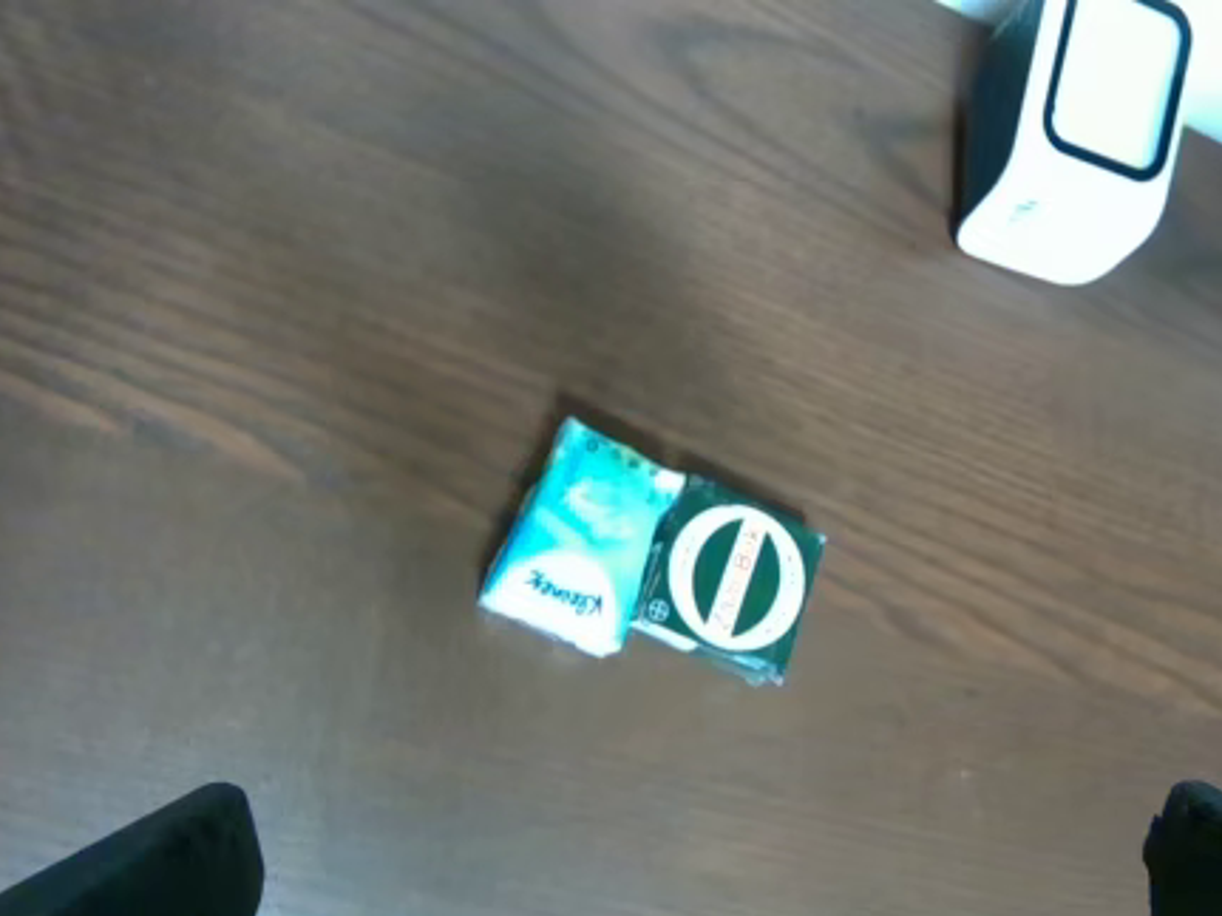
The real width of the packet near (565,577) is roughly 1.9 in.
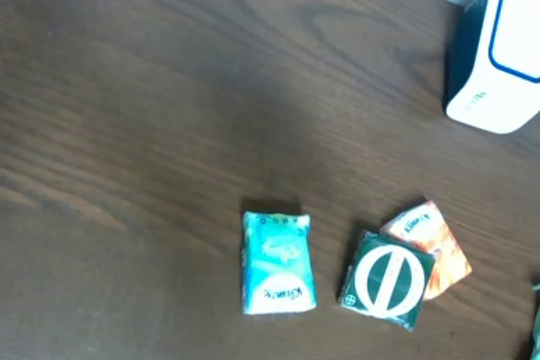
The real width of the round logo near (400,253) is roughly 2.2 in.
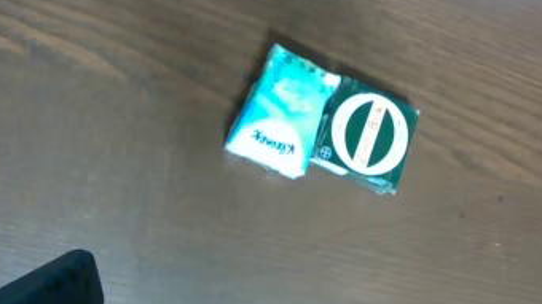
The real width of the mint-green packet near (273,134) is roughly 1.9 in.
